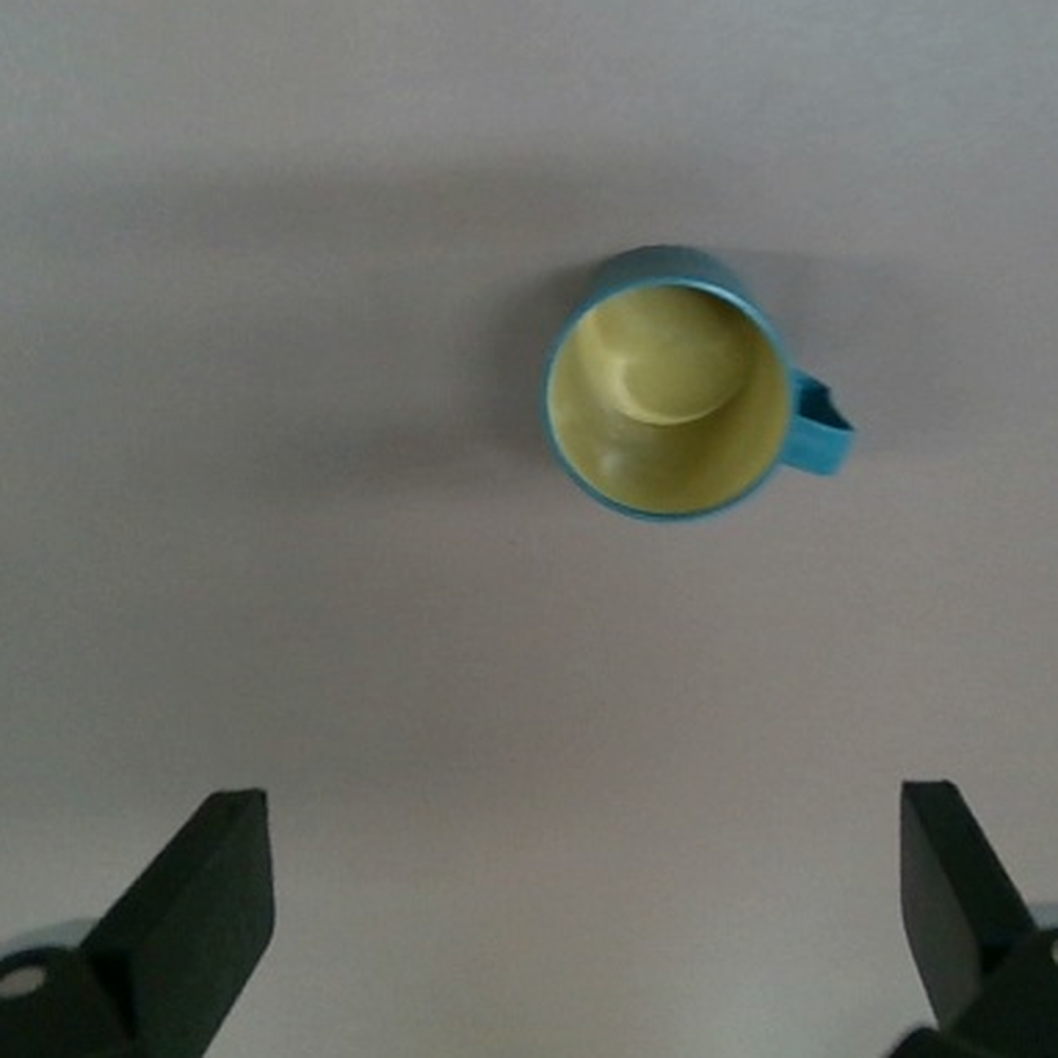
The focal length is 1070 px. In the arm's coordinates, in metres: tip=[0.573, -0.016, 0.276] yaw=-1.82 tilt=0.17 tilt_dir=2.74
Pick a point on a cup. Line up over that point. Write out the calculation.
Cup: pixel (680, 401)
Going straight down, the gripper lands at: (641, 367)
Error right in the picture ~ 0.016 m
Error up in the picture ~ -0.015 m
Picture right, in the arm's axes = (cos(yaw), sin(yaw)) = (cos(-1.82), sin(-1.82)) = (-0.247, -0.969)
Picture up, in the arm's axes = (-sin(yaw), cos(yaw)) = (0.969, -0.247)
Move = error right * picture right + error up * picture up = 0.016 * (-0.247, -0.969) + (-0.015) * (0.969, -0.247) = (-0.018, -0.012) m
New position = tip + move = (0.573, -0.016) + (-0.018, -0.012) = (0.555, -0.028) m
Distance to move = sqrt((-0.018)**2 + (-0.012)**2) = 0.022 m
Lined up before the move (within 0.02 m)? 0.022 >= 0.02, so no
